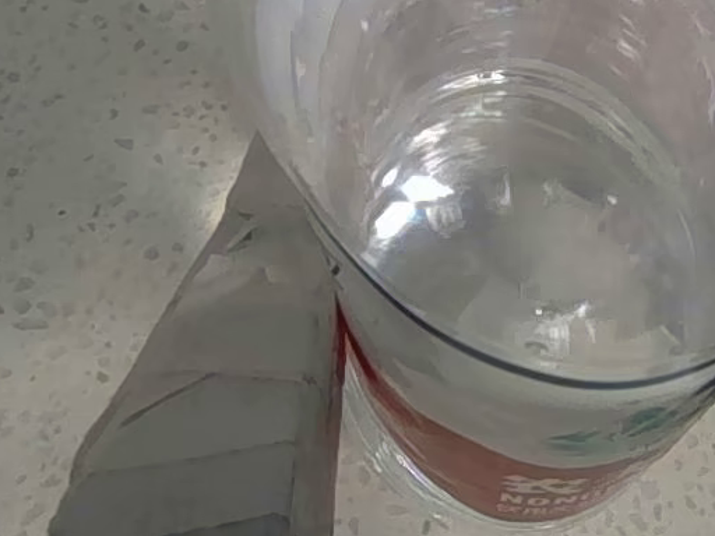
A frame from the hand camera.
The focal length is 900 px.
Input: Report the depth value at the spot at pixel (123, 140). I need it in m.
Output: 0.191 m
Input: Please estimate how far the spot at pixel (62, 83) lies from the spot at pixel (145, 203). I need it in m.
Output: 0.036 m
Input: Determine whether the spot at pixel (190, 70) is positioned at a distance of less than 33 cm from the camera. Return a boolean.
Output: true
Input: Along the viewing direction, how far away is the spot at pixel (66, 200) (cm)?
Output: 18.4 cm
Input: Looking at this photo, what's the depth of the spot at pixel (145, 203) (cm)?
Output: 18.5 cm
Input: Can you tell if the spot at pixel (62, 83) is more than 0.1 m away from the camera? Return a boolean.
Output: true
